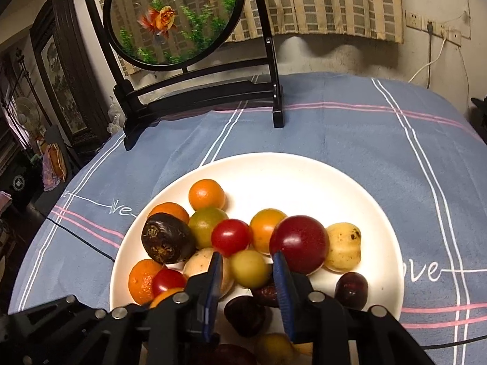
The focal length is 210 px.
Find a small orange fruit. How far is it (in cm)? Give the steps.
Position in the image: (205, 194)
Edges: (188, 195), (224, 193)
Apparent span = sqrt((224 - 188)^2 + (195 - 193)^2) = 36 px
True span ≈ 3.6 cm
Depth = focal length * true span / apparent span = 210 * 3.6 / 36 = 21.0 cm
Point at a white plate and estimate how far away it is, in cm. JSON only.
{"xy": [294, 184], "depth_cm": 21.3}
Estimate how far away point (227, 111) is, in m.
0.399
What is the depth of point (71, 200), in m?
0.316
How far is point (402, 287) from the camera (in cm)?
10.9
